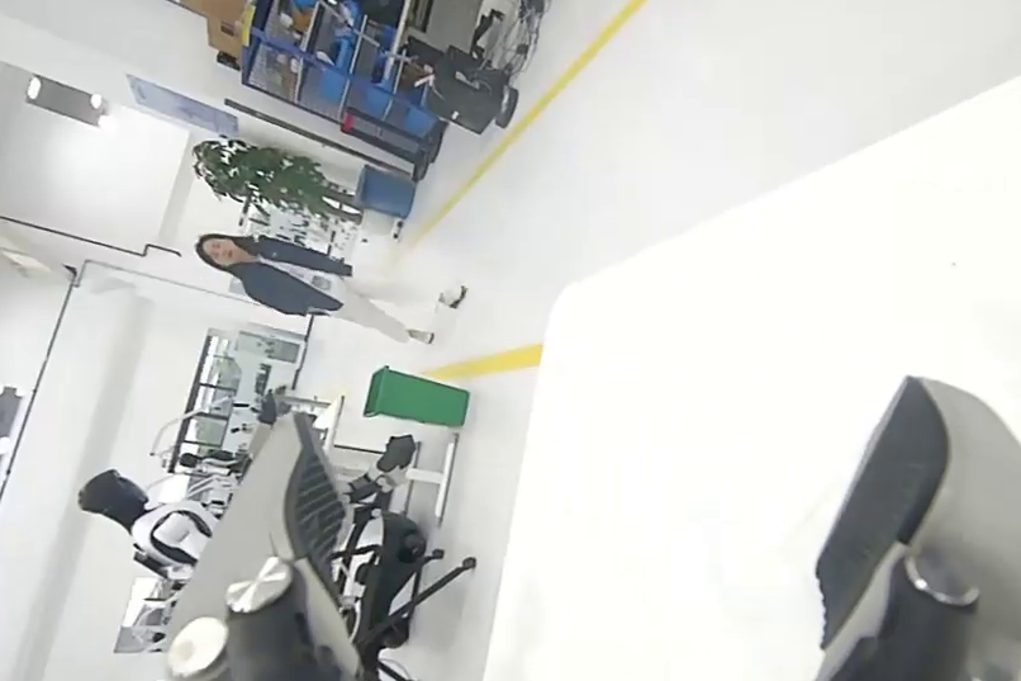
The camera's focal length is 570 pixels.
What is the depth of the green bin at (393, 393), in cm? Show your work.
Real size ≈ 48.1 cm
Edge pixels: (369, 390), (467, 408)
Apparent size = √((467 - 369)² + (408 - 390)²) = 100 px
Distance from the camera = focal length · real size / apparent size = 570 · 48.1 / 100 = 274.2 cm
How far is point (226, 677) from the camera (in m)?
0.076
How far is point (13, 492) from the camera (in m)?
5.031
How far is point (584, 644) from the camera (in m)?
0.509
